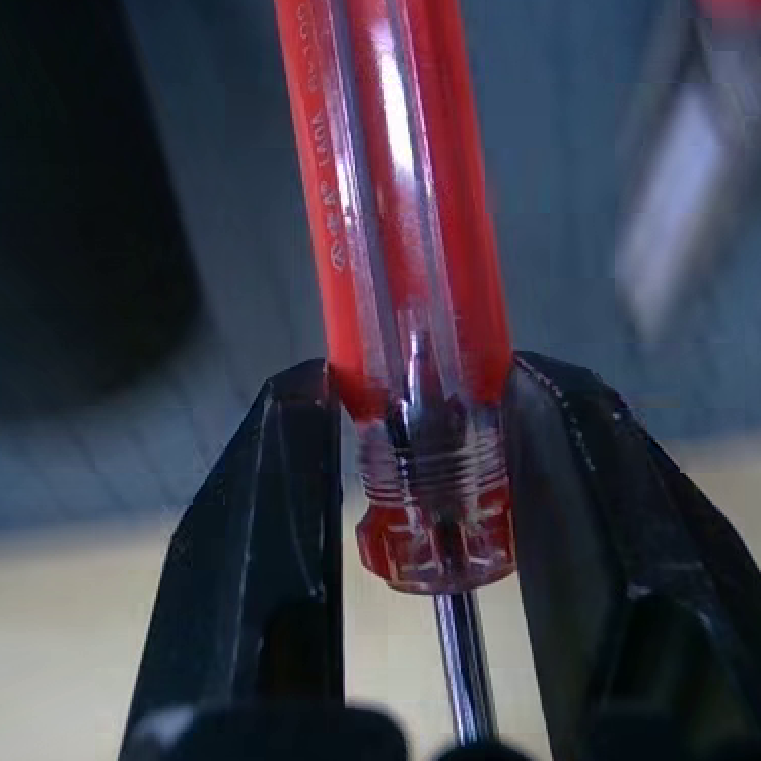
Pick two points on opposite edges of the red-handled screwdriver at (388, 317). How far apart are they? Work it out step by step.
Physical size ≈ 2.3 cm
Edges: (325, 327), (502, 301)
Size in the image = √((502 − 325)² + (327 − 301)²) = 179 px
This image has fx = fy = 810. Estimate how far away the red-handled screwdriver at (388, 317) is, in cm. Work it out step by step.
Depth = focal length × physical size / size in the image = 810 × 2.3 / 179 = 10.4 cm
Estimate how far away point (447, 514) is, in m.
0.098
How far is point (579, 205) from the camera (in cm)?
24.1
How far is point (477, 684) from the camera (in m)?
0.102
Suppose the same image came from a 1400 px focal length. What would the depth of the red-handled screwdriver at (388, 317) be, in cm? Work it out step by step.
Depth = focal length × physical size / size in the image = 1400 × 2.3 / 179 = 18.0 cm
